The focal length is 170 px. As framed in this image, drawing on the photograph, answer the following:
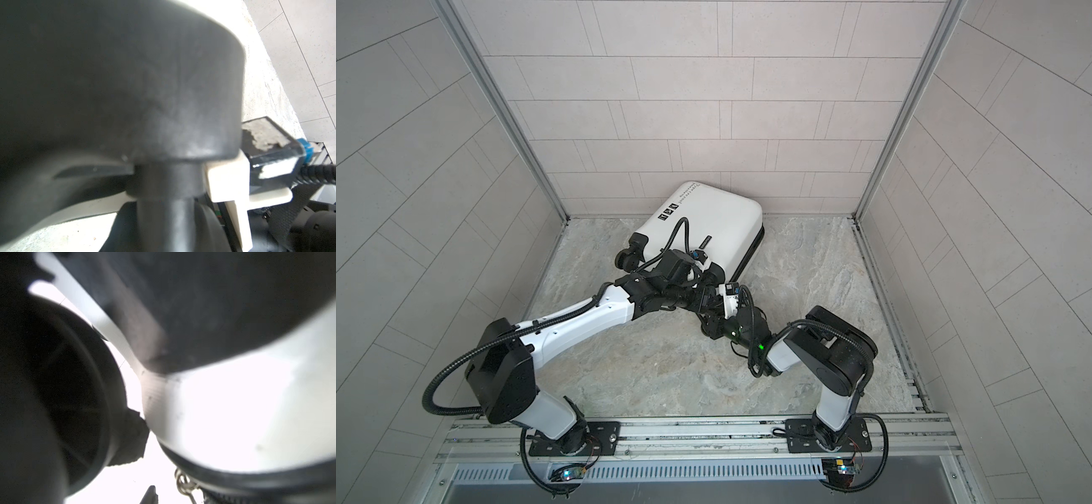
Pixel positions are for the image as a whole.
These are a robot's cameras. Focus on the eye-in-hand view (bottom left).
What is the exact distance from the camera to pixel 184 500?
7.38 inches

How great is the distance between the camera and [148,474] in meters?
0.26

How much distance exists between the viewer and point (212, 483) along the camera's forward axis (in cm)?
5.6

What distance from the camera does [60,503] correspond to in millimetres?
53
